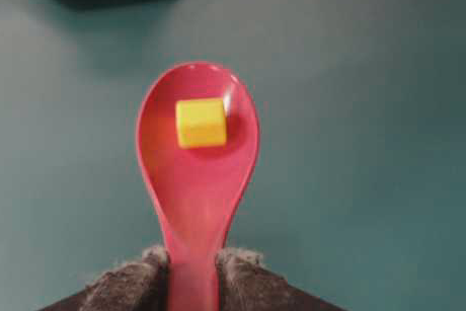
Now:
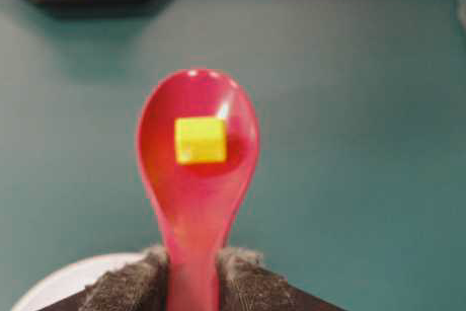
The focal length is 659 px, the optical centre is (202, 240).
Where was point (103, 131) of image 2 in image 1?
[125, 128]
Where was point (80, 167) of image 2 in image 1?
[103, 168]
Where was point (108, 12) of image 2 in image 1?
out of view
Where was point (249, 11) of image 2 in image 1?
out of view
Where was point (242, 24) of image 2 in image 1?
[267, 3]
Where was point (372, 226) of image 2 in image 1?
[412, 217]
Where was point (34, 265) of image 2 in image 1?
[60, 275]
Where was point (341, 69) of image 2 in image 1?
[375, 46]
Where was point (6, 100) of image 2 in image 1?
[25, 101]
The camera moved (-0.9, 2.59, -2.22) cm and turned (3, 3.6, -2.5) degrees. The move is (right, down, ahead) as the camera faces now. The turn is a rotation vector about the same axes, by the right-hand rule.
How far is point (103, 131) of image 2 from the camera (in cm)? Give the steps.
Same point in image 1: (125, 128)
Lens distortion: small
Without the rotation = (125, 128) rotated by (-3, -3.6, 2.5) degrees = (88, 158)
Shift in y = 158 - 131 = 27 px
Pixels from centre = 158 - 240 = -82 px
Depth = (focal length · move down - pixels from centre · move ahead) / shift = (659 · 2.59 - (-82) · (-2.22)) / 27 = (1706.81 - 182.04) / 27 = 1524.77 / 27 = 56.5 cm
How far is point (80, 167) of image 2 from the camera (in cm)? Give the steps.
Same point in image 1: (103, 168)
Lens distortion: small
Without the rotation = (103, 168) rotated by (-3, -3.6, 2.5) degrees = (63, 197)
Shift in y = 197 - 167 = 30 px
Pixels from centre = 197 - 240 = -43 px
Depth = (focal length · move down - pixels from centre · move ahead) / shift = (659 · 2.59 - (-43) · (-2.22)) / 30 = (1706.81 - 95.46) / 30 = 1611.35 / 30 = 53.7 cm
